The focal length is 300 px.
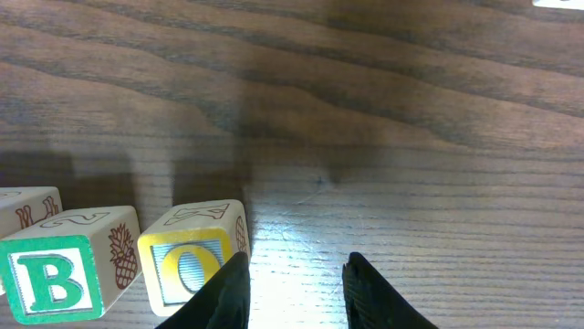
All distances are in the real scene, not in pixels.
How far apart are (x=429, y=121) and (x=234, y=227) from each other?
0.284 ft

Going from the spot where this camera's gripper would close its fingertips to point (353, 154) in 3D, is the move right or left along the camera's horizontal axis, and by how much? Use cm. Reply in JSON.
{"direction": "right", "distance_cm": 2.5}

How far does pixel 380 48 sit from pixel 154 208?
4.39 inches

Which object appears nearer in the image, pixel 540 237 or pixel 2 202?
pixel 2 202

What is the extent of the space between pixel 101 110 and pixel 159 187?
37 millimetres

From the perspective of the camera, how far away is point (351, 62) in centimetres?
11.5

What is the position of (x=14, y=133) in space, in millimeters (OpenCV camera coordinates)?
(-111, -12, 116)

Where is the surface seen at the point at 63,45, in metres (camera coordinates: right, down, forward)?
(-0.087, -0.045, 0.111)

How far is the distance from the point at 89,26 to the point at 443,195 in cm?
15.5

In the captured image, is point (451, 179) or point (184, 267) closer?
point (184, 267)

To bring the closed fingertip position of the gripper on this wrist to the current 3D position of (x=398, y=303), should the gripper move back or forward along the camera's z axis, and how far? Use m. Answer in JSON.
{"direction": "back", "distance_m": 0.033}

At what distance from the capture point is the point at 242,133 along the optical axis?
119 mm

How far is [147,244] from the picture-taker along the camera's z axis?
95 mm

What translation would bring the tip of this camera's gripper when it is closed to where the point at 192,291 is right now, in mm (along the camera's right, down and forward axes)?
(-33, 8, 2)

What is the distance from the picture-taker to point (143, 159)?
0.120m

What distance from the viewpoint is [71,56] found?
112mm

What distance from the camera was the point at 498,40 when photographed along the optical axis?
4.50 inches

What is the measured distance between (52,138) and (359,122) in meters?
0.123

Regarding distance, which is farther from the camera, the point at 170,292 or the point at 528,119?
the point at 528,119

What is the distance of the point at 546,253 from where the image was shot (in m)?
0.132

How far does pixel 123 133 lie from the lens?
0.117 m

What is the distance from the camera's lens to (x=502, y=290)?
134 millimetres

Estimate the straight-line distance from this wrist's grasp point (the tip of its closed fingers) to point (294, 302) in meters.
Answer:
0.047

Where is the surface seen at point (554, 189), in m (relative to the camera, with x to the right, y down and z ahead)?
(0.112, 0.011, 0.126)

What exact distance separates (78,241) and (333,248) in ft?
0.306
